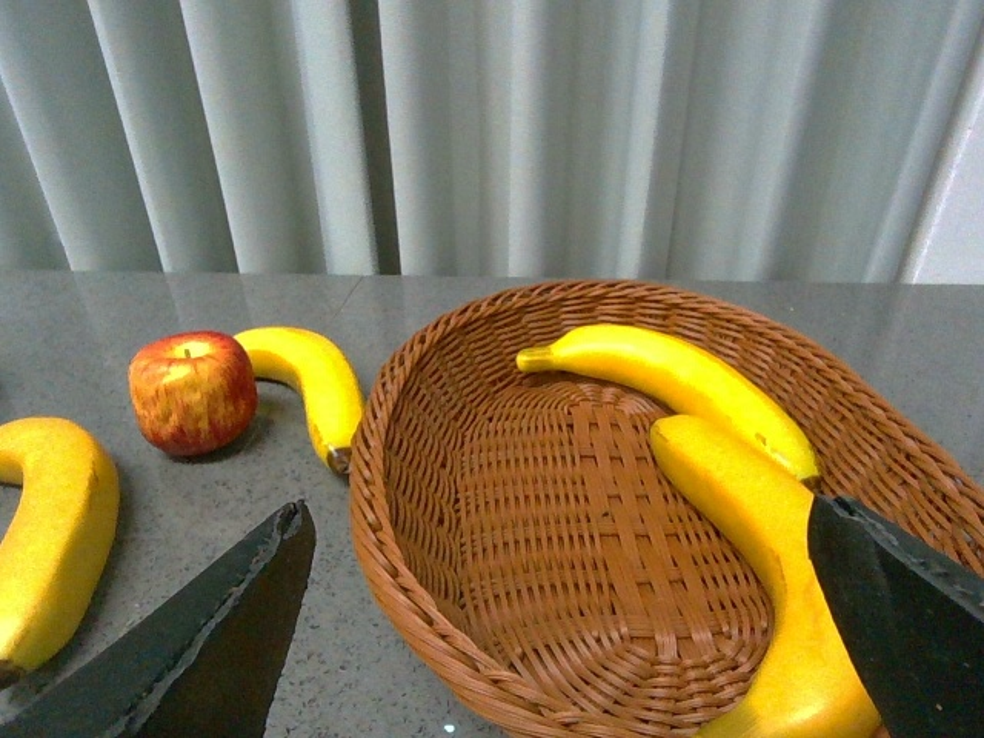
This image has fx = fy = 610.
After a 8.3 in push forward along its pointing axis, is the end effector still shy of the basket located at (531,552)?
Nope
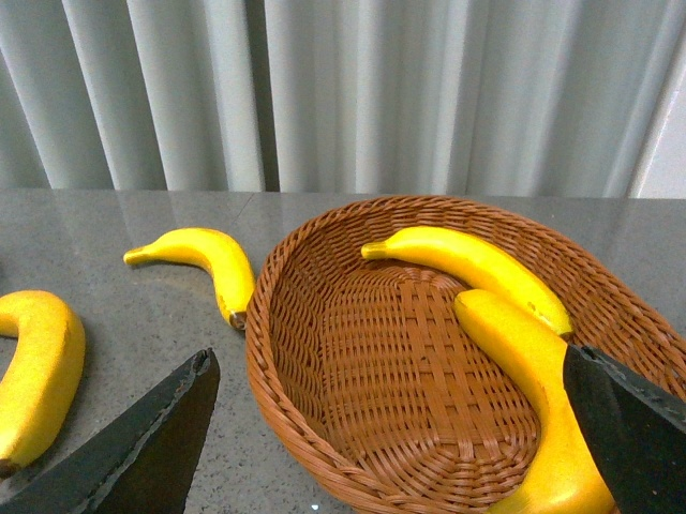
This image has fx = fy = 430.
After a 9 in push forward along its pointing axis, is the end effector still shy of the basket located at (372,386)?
Nope
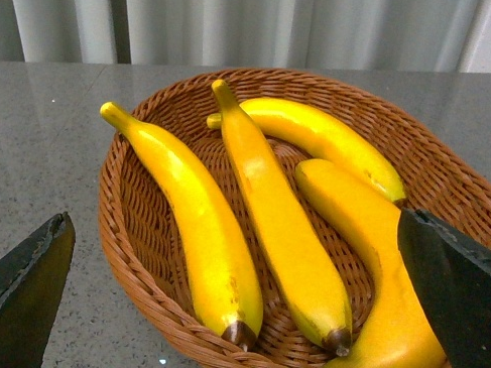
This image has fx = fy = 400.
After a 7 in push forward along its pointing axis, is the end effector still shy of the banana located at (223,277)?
Nope
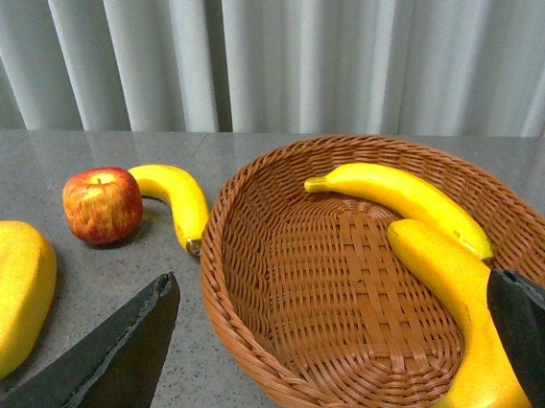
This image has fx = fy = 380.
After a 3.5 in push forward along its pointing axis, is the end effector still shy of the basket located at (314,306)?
Yep
